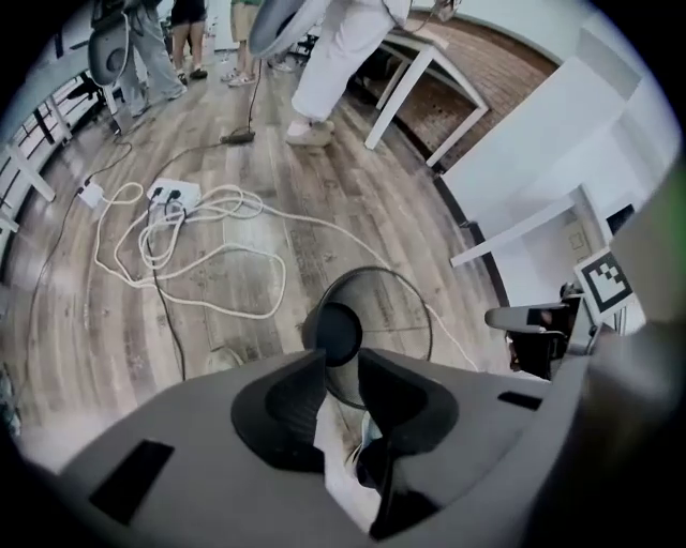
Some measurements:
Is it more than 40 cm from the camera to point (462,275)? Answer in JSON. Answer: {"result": true}
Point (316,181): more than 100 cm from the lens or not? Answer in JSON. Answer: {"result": false}
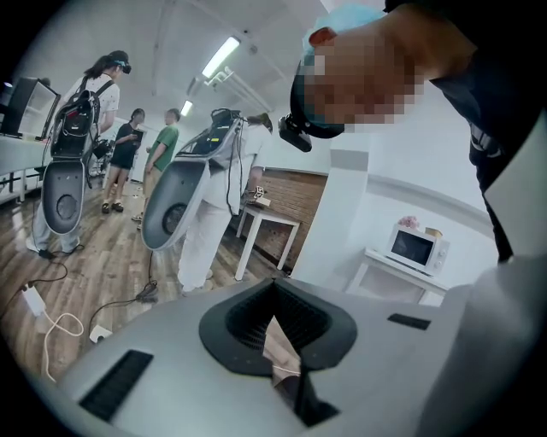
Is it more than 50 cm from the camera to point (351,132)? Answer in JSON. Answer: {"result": true}
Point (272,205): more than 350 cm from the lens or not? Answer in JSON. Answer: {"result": false}
